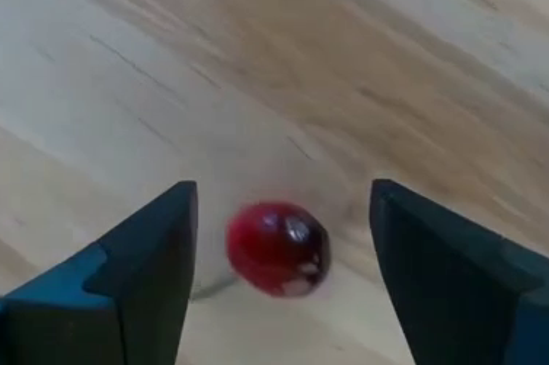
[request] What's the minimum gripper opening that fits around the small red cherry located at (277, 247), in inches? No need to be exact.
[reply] 1 inch
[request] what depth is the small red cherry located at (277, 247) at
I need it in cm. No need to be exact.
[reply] 11 centimeters
